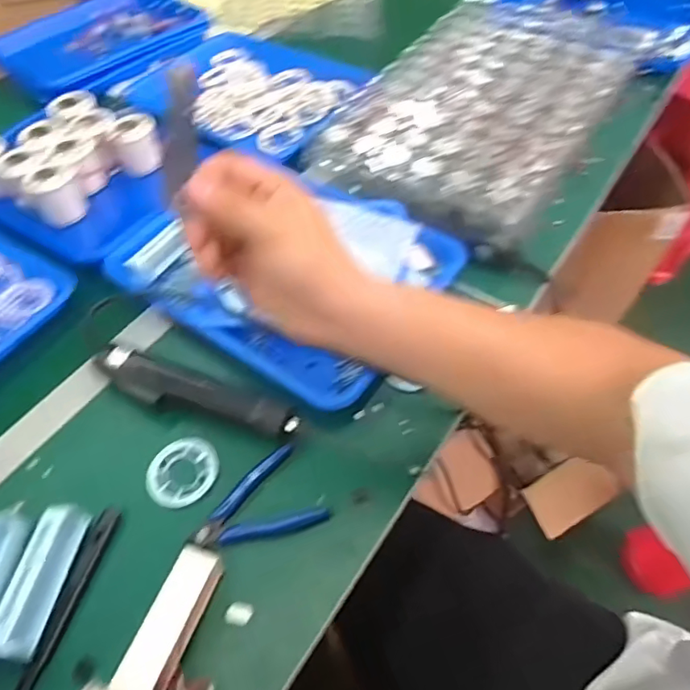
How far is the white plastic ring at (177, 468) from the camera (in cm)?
46.1
